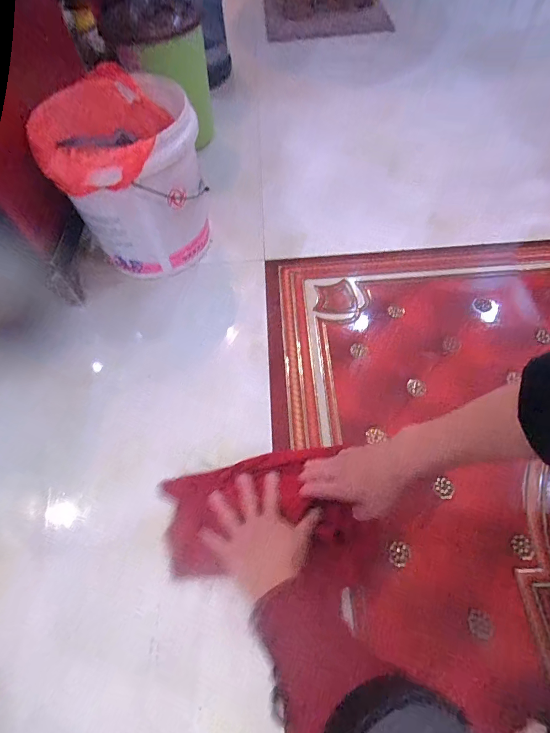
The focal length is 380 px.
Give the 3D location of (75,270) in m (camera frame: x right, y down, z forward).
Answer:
(-0.366, -0.177, 0.696)

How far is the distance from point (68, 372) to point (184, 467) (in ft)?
0.98

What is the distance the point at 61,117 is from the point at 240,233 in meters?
0.36

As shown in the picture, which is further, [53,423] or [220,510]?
[53,423]

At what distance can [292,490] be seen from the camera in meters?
0.52

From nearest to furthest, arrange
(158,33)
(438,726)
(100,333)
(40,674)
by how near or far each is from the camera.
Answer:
(438,726)
(40,674)
(100,333)
(158,33)

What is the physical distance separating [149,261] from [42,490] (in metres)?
0.43

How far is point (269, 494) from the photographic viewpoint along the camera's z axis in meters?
0.52

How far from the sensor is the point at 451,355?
0.64 metres

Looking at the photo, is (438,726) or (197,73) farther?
(197,73)

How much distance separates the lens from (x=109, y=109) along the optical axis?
0.65m

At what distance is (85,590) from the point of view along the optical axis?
0.48m

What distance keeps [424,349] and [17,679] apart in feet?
2.32

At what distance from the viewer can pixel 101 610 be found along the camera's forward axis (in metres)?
0.46

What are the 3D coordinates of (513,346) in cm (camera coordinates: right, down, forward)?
(39.9, -3.4, 63.6)

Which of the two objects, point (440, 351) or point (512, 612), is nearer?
point (512, 612)

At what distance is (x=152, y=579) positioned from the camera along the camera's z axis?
47.9 cm

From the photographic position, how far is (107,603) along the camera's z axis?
0.47 metres

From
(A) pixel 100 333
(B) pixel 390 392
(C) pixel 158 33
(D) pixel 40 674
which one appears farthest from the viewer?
(C) pixel 158 33

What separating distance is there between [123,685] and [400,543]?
0.37m

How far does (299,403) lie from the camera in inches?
24.19

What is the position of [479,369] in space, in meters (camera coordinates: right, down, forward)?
(0.336, 0.005, 0.623)

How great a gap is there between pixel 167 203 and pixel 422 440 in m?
0.54
